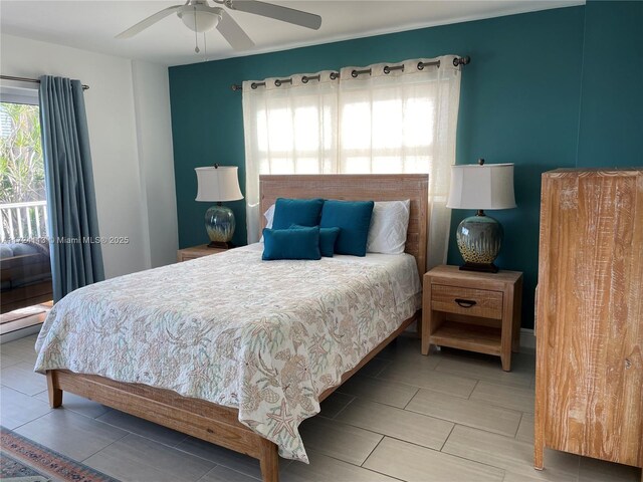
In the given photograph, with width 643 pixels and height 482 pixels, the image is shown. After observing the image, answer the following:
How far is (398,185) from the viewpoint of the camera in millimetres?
3758

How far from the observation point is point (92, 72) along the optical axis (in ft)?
14.2

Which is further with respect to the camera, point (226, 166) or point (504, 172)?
point (226, 166)

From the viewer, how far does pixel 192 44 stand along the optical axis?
4152 mm

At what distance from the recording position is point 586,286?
1.94 metres

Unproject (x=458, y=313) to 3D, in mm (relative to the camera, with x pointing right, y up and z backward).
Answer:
(990, -526, -3357)

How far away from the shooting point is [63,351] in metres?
2.54

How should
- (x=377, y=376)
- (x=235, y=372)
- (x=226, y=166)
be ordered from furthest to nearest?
(x=226, y=166), (x=377, y=376), (x=235, y=372)

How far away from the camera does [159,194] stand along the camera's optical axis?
4992 mm

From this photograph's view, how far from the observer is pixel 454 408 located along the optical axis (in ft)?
8.81

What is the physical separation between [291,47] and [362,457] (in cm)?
347

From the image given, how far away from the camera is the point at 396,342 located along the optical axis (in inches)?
147

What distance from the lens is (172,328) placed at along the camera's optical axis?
215 centimetres

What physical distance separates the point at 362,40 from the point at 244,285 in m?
2.45

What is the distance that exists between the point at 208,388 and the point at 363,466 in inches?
31.9

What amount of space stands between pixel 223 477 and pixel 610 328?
1.79m

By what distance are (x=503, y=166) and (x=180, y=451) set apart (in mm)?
2652

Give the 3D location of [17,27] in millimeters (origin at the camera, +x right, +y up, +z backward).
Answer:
(-2296, 1613, -3514)

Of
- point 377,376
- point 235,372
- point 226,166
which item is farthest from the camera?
point 226,166

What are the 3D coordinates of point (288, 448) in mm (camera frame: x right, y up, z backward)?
(-132, -841, -1886)

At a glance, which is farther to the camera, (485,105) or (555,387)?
(485,105)

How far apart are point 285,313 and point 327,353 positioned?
0.33 m

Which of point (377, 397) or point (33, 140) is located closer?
point (377, 397)
